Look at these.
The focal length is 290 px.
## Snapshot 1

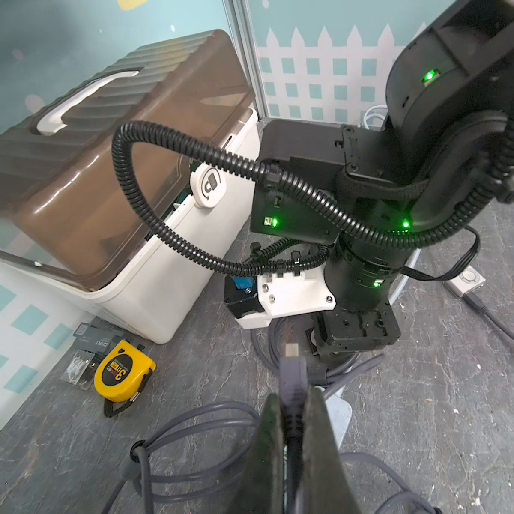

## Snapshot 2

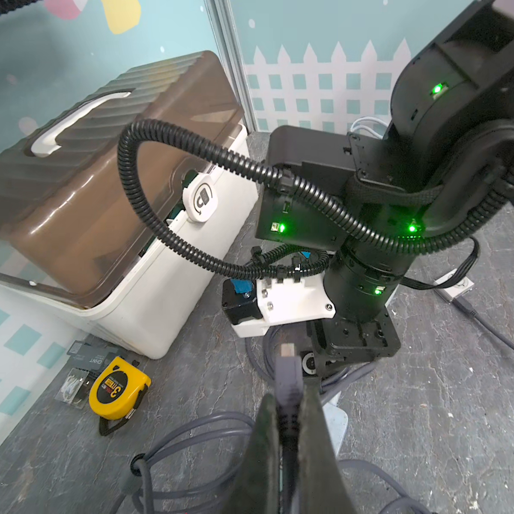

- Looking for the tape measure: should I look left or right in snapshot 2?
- left
